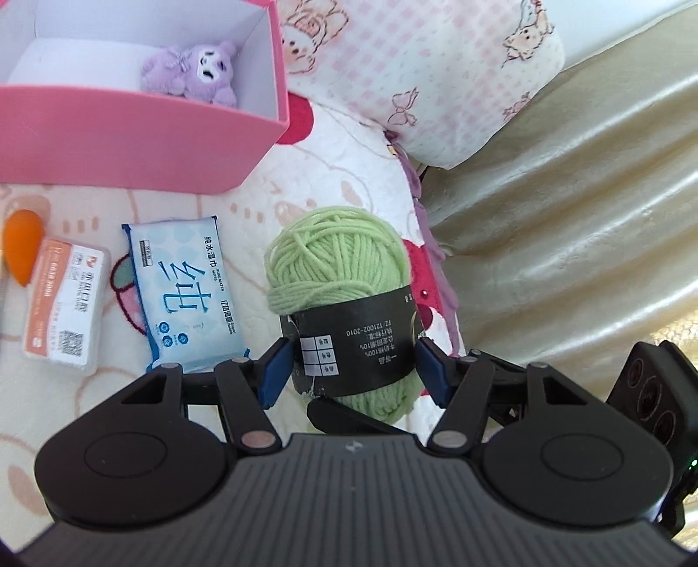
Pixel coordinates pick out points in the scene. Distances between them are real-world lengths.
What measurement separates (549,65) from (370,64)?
13.15 inches

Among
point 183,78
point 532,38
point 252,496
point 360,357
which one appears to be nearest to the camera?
point 252,496

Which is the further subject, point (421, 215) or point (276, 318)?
point (421, 215)

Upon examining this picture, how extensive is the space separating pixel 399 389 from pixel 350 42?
399 millimetres

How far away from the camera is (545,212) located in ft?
2.105

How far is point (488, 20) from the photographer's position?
328mm

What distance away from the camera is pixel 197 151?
0.209 metres

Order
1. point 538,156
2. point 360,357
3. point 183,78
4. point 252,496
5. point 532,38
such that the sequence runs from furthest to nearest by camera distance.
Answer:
point 538,156 → point 532,38 → point 183,78 → point 360,357 → point 252,496

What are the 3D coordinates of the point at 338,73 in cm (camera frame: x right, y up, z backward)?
(-1.8, 26.4, -38.4)

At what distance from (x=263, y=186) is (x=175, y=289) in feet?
0.488

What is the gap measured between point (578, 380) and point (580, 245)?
0.273 meters

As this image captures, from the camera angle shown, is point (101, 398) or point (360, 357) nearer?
point (360, 357)

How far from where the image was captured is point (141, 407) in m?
0.063

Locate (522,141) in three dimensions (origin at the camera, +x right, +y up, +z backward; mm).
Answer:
(388, 291, -627)

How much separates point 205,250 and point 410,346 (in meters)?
0.182

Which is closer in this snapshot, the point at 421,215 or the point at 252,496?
the point at 252,496

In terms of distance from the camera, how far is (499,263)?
0.665 m

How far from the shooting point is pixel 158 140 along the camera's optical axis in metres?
0.182

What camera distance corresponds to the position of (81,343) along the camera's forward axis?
14.8cm

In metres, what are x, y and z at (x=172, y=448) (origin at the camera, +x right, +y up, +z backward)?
(-0.038, -0.037, -0.053)

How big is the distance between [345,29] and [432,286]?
360 millimetres

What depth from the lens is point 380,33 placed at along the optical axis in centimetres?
33.9

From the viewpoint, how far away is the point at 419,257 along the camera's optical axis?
0.440m
